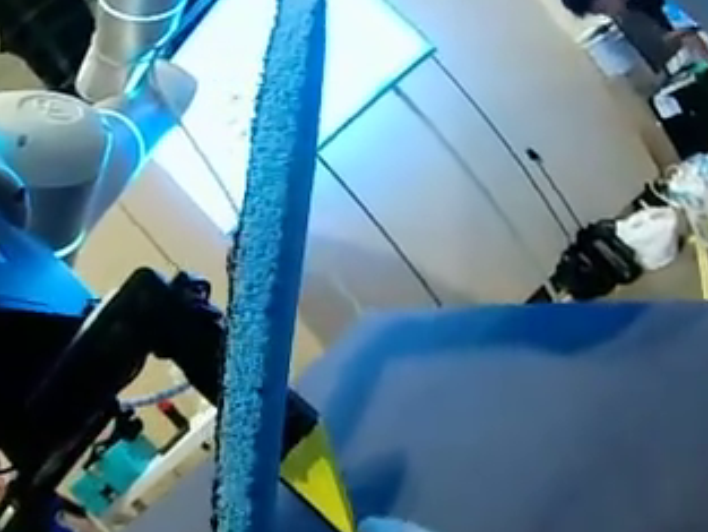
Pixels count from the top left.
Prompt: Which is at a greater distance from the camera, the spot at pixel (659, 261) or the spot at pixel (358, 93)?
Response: the spot at pixel (659, 261)

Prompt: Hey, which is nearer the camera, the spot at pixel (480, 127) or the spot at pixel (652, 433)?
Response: the spot at pixel (652, 433)

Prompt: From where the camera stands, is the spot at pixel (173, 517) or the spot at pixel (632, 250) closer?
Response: the spot at pixel (173, 517)

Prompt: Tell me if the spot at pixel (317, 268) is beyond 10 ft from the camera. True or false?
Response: false

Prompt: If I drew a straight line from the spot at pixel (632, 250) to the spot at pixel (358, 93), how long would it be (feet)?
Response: 4.5 ft

